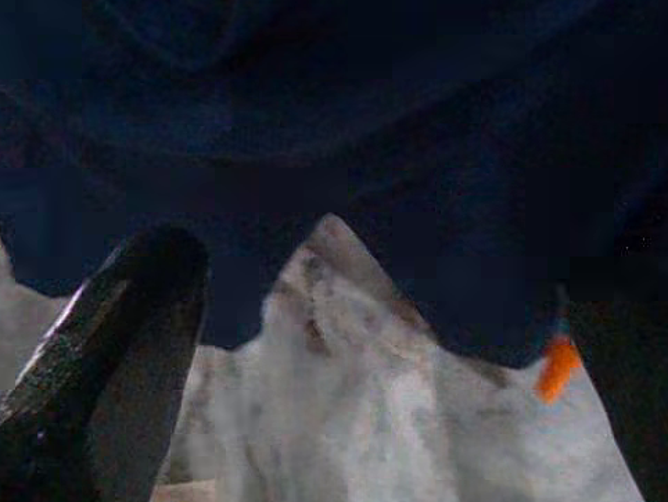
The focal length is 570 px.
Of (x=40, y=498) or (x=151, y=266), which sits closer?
(x=40, y=498)

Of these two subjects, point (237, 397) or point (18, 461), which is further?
point (237, 397)

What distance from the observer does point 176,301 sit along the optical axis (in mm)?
81

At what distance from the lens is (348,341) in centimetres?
82.6

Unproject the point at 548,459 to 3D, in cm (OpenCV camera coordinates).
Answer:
(28.9, 28.0, 75.3)

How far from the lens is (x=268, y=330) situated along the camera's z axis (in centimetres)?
82.4

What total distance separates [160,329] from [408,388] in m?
0.751

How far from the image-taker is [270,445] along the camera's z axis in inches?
28.83

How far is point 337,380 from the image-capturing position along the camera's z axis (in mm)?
790

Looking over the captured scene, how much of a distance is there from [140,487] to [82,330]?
1.01 inches

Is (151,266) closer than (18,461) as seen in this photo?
No

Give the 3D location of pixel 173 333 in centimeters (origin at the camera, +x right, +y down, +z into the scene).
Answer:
(-2.3, 1.2, 8.3)

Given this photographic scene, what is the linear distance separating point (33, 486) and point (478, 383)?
2.652 feet

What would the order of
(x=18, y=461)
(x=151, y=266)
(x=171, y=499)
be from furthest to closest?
(x=171, y=499), (x=151, y=266), (x=18, y=461)

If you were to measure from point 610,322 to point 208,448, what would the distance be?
2.339ft

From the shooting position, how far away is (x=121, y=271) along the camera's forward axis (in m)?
0.079

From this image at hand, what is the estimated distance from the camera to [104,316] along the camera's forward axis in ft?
0.226

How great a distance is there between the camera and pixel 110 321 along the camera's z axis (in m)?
0.068

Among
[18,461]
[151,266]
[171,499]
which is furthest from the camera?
[171,499]

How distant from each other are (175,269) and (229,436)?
2.300 ft

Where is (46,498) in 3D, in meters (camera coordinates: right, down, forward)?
(-0.028, 0.024, 0.056)

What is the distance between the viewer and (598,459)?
2.494ft
